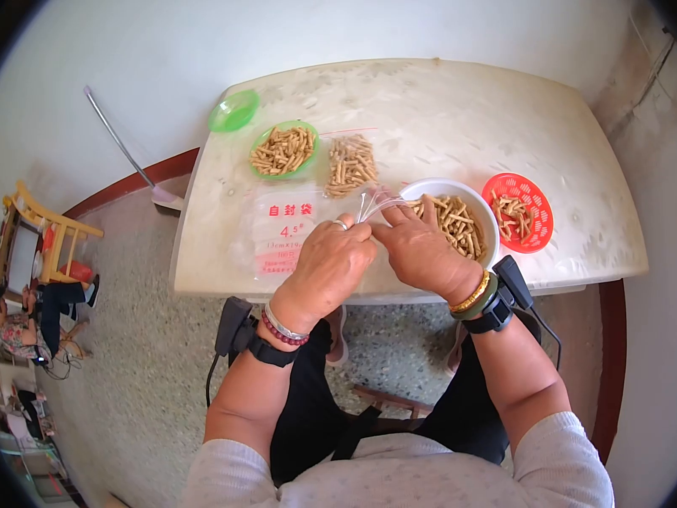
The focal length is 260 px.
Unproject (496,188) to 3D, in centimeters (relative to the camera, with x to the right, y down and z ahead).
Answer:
(31.7, -13.5, 44.4)

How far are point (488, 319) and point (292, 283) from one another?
22.6 centimetres

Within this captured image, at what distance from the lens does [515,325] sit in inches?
9.90

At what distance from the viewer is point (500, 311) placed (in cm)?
24.6

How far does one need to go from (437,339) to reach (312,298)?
27.38 inches

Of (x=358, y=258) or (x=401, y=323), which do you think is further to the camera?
(x=401, y=323)

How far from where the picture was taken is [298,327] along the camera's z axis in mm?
278

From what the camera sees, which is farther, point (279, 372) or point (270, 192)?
point (270, 192)

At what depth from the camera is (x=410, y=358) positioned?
0.805m

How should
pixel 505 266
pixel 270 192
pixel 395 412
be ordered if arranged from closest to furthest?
1. pixel 505 266
2. pixel 270 192
3. pixel 395 412

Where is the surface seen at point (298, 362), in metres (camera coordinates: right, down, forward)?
(-0.064, 0.173, 0.387)

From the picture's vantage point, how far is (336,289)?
27.4 cm

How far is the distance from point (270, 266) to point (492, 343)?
394 millimetres

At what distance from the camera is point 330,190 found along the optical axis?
1.608 ft

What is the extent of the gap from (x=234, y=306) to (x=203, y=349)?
88.1cm

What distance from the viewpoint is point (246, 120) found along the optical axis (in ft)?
2.062

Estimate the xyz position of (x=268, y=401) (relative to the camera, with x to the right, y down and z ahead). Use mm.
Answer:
(-89, 185, 282)

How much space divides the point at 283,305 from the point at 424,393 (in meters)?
0.726

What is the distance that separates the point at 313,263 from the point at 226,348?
148mm

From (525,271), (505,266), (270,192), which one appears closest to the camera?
(505,266)

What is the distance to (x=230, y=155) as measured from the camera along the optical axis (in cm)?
60.9

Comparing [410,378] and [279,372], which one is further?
[410,378]

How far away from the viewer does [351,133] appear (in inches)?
20.94
